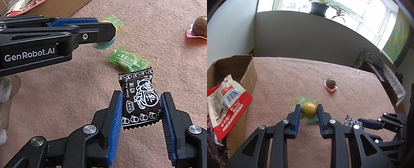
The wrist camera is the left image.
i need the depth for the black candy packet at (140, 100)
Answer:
It's 0.114 metres away.
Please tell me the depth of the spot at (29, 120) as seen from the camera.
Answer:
That's 0.196 metres.
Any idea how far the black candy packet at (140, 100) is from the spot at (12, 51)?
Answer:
Looks like 0.085 metres.
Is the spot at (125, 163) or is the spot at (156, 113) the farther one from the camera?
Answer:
I think the spot at (125, 163).
